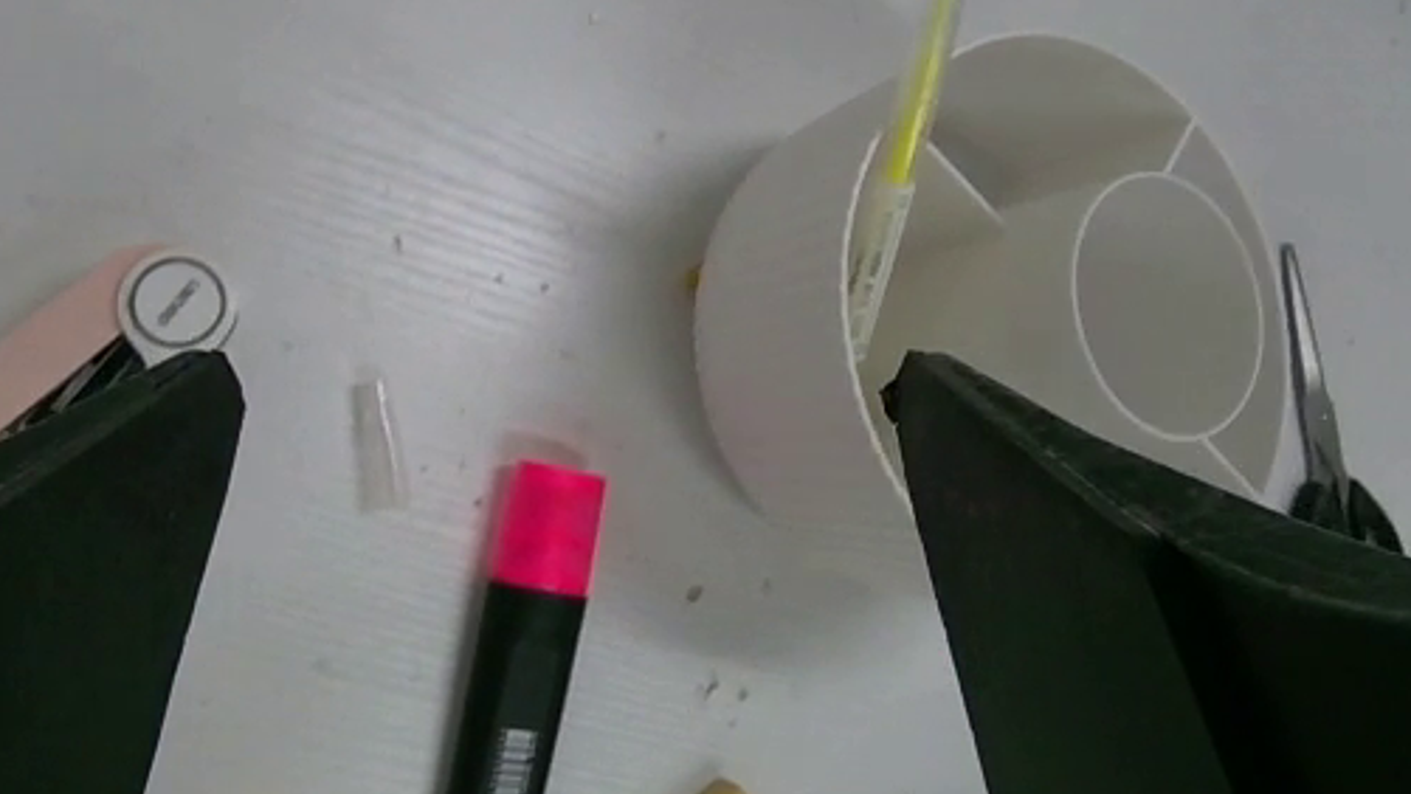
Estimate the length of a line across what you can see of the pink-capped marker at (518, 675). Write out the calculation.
Real size ≈ 2.5 cm
Edge pixels: (472, 667), (566, 685)
Apparent size = √((566 - 472)² + (685 - 667)²) = 96 px
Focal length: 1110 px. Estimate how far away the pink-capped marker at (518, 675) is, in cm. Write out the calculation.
Depth = focal length · real size / apparent size = 1110 · 2.5 / 96 = 28.9 cm
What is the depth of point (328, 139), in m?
0.296
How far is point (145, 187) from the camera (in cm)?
27.5
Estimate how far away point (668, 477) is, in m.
0.320
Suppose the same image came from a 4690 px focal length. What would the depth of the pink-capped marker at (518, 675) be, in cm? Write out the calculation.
Depth = focal length · real size / apparent size = 4690 · 2.5 / 96 = 122.1 cm
